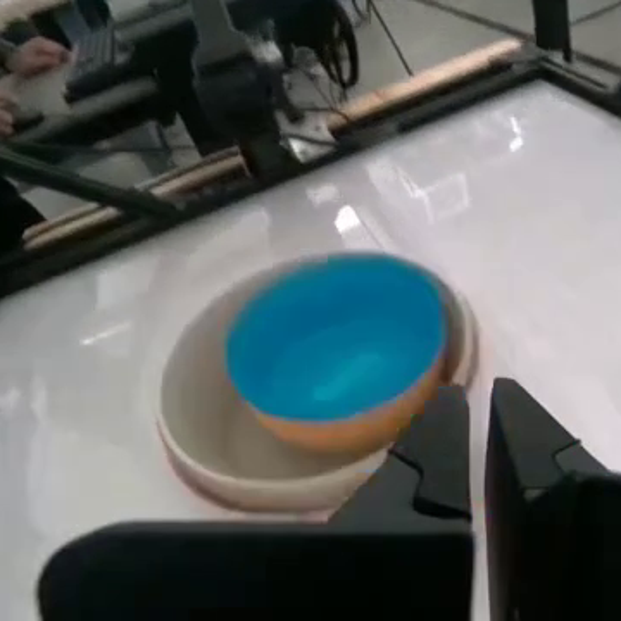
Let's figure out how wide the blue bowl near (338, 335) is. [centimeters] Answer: 13.0 cm
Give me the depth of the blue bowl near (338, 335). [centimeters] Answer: 37.0 cm
